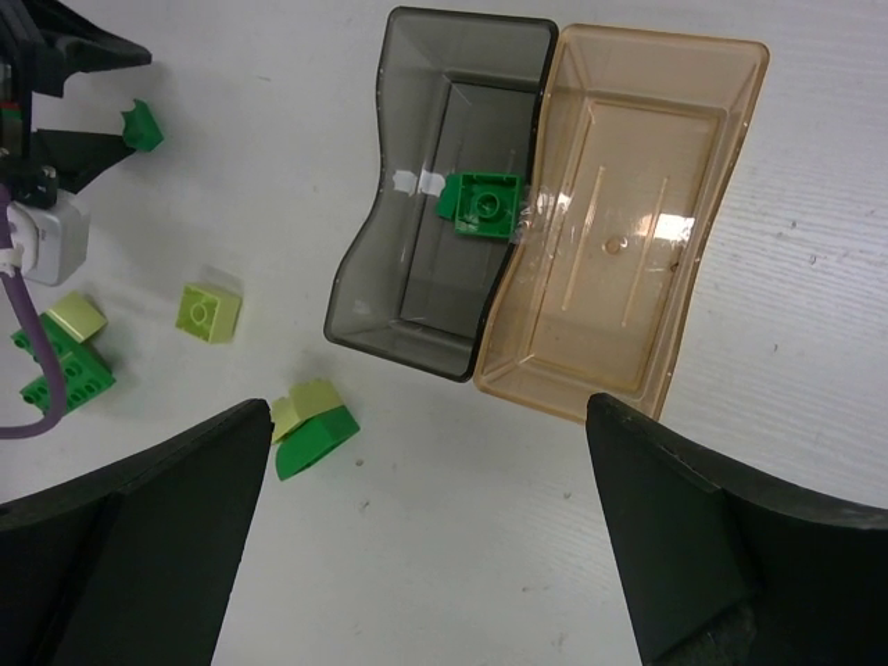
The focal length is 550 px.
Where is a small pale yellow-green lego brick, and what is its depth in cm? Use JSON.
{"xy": [72, 312], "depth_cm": 39.6}
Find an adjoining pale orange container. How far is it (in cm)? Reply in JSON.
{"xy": [645, 110], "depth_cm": 27.4}
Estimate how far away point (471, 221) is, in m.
0.291
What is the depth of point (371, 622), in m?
0.353
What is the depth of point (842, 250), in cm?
25.1
